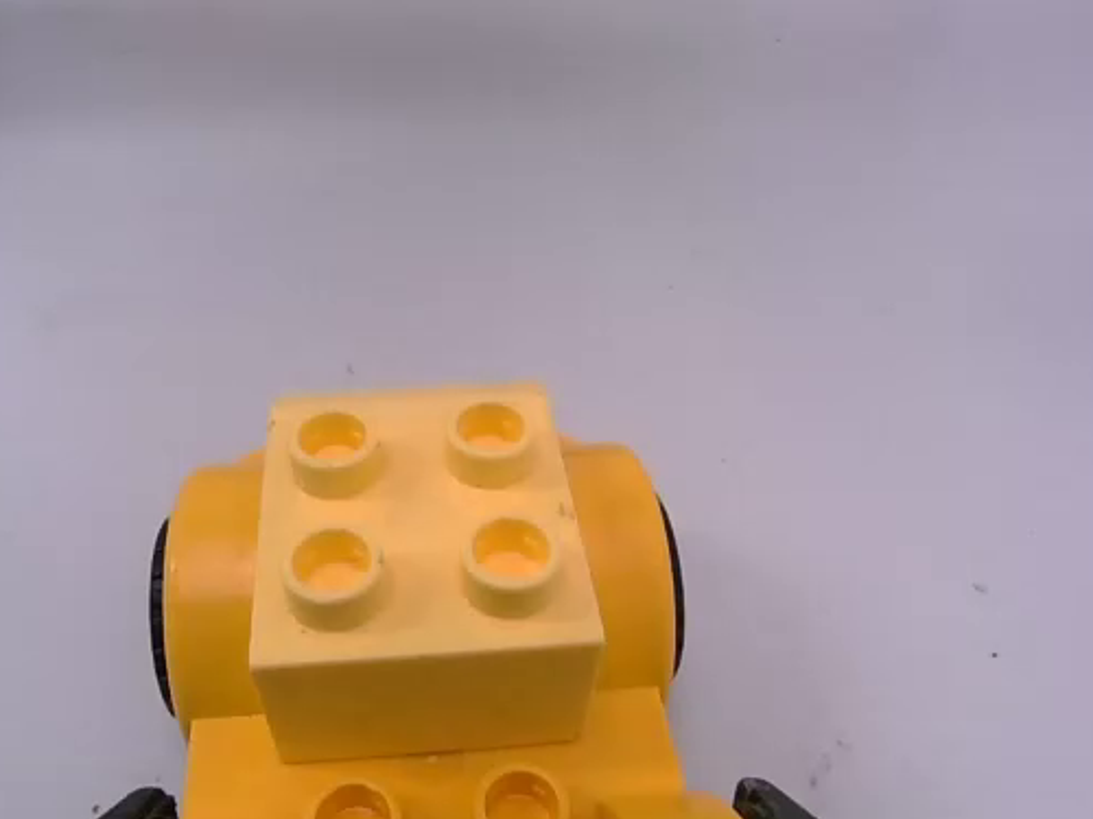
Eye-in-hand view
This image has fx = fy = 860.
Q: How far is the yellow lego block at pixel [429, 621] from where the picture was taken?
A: About 7.7 cm.
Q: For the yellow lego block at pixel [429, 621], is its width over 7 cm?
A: No.
